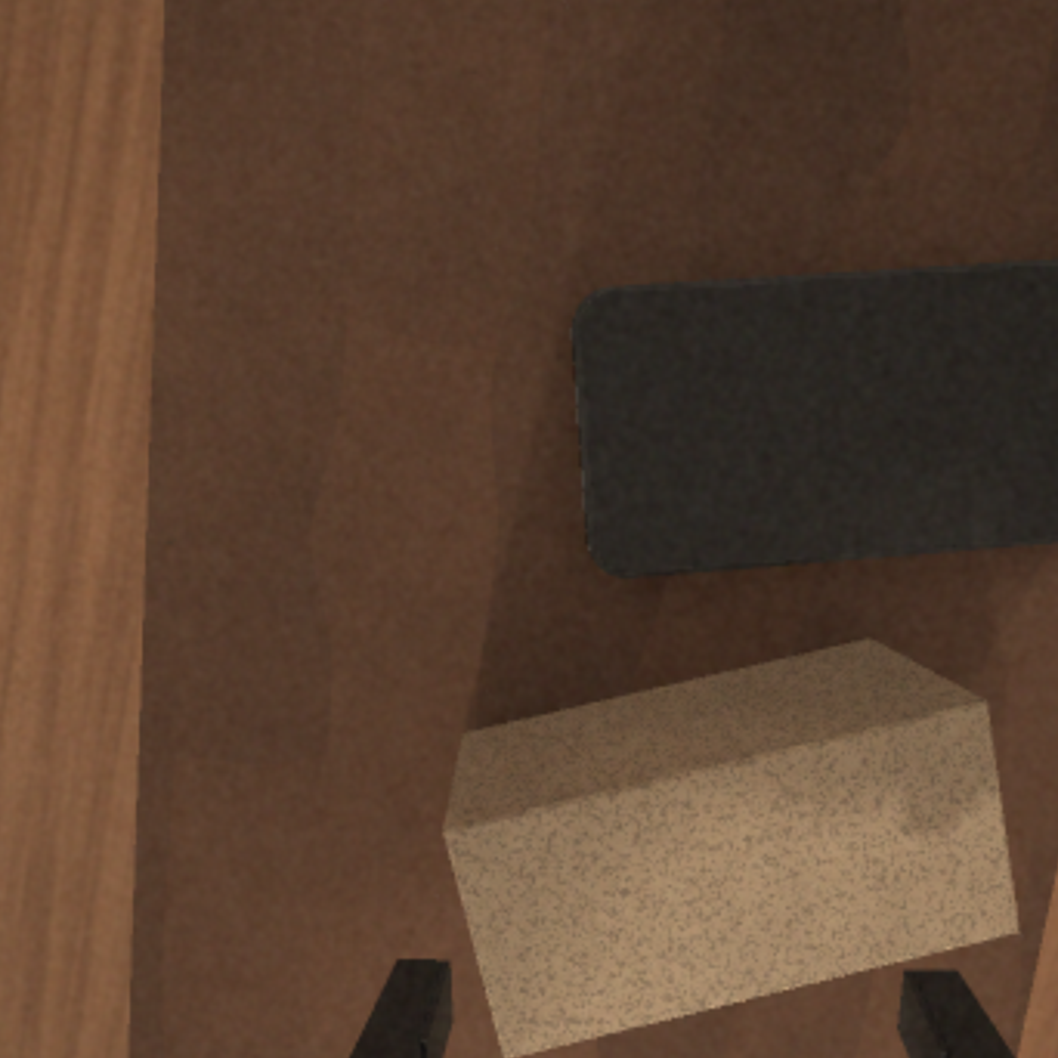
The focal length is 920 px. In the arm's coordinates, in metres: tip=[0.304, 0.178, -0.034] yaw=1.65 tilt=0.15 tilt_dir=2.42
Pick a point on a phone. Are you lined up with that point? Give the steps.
Phone: at (861, 412)
Spot straight below the gripper: (647, 899)
Gap right in the image ≈ 0.062 m
Gap up in the image ≈ 0.102 m
Image right, in the arm's axes = (cos(yaw), sin(yaw)) = (cos(1.65), sin(1.65)) = (-0.079, 0.997)
Image up, in the arm's axes = (-sin(yaw), cos(yaw)) = (-0.997, -0.079)
Move = gap right × image right + gap up × image up = 0.062 × (-0.079, 0.997) + 0.102 × (-0.997, -0.079) = (-0.107, 0.054) m
New position = tip + move = (0.304, 0.178) + (-0.107, 0.054) = (0.197, 0.232) m
Length of the move = √((-0.107)² + 0.054²) = 0.120 m
Lined up (within 0.02 m)? 0.120 ≥ 0.02, so no
